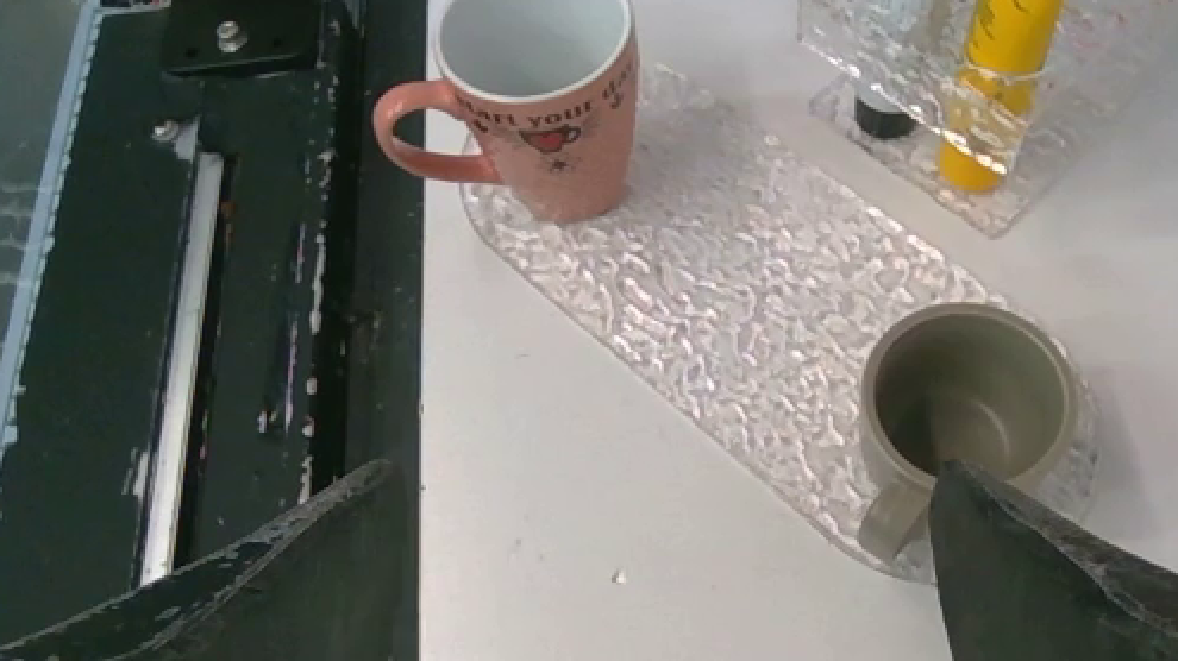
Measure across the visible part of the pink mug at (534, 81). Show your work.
Actual size: about 7.2 cm
Endpoints: (437, 47), (634, 116)
Size in the image = sqrt((634 - 437)^2 + (116 - 47)^2) = 209 px
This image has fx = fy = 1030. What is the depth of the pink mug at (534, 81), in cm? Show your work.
Depth = focal length * actual size / size in the image = 1030 * 7.2 / 209 = 35.5 cm
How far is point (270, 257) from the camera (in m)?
0.423
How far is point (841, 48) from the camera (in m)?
0.382
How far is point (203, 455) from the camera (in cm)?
38.5
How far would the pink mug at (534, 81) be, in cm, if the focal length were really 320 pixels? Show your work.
Depth = focal length * actual size / size in the image = 320 * 7.2 / 209 = 11.0 cm
